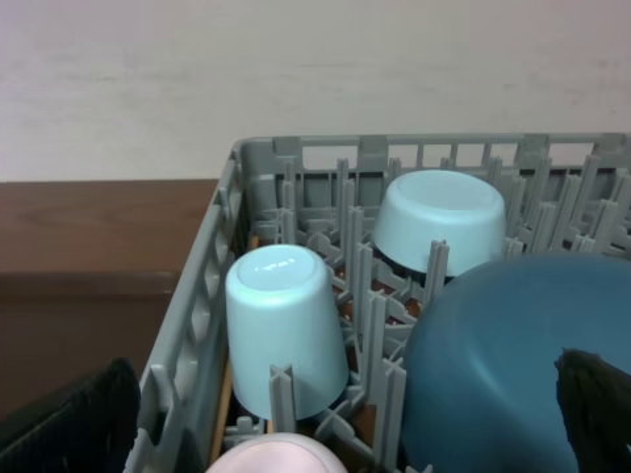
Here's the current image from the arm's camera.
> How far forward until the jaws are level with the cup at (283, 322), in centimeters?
Approximately 11.1 centimeters
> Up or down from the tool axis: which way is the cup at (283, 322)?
Down
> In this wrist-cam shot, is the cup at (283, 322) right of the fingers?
No
